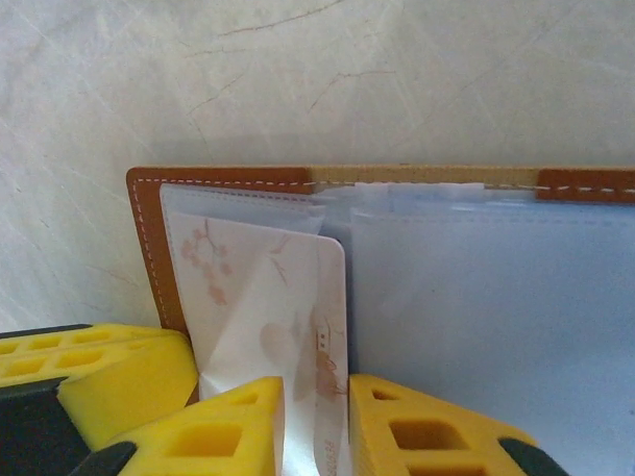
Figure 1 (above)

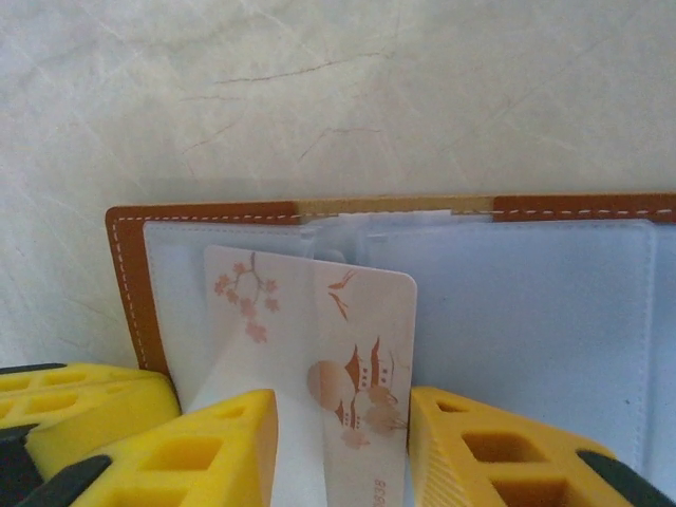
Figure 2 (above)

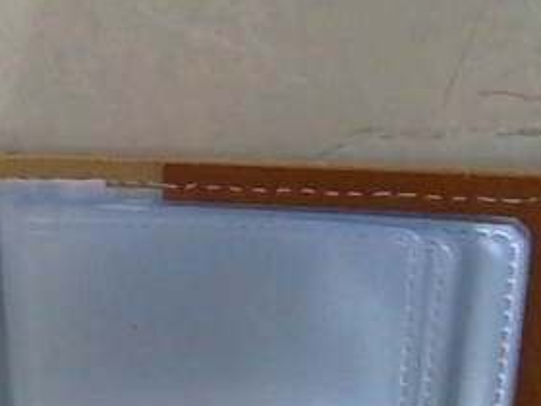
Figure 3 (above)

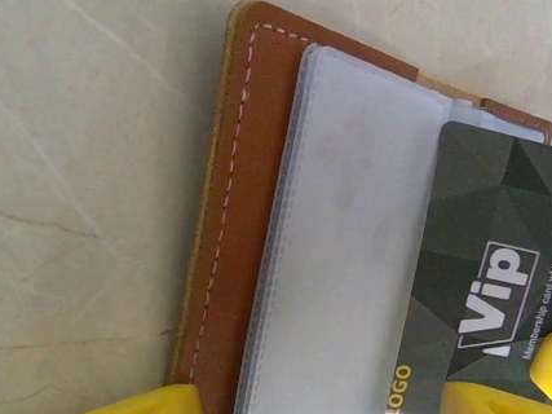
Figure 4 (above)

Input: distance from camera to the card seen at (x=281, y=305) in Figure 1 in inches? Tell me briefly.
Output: Maybe 4.6 inches.
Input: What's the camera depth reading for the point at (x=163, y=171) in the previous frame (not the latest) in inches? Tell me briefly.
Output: About 4.1 inches from the camera.
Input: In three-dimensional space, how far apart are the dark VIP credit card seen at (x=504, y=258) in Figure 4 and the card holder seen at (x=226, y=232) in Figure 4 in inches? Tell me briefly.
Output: Around 3.2 inches.
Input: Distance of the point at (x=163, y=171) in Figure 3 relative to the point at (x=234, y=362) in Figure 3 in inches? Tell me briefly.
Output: My estimate is 1.1 inches.
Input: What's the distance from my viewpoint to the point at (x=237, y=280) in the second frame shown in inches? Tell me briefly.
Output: Roughly 4.1 inches from the viewpoint.
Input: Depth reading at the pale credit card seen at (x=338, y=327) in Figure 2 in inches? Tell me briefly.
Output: About 3.8 inches.
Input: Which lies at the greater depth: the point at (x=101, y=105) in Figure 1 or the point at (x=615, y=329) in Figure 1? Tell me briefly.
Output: It would be the point at (x=101, y=105) in Figure 1.
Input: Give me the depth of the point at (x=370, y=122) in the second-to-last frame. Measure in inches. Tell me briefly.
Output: I'd say 4.1 inches.
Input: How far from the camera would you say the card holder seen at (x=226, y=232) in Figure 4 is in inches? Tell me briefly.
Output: Roughly 3.4 inches from the viewpoint.
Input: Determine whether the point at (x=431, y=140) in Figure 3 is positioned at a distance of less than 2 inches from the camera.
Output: No.
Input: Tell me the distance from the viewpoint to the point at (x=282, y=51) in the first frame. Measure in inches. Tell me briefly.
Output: Roughly 3.7 inches.
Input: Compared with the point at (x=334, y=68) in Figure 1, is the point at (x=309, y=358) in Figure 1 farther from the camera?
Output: Yes.
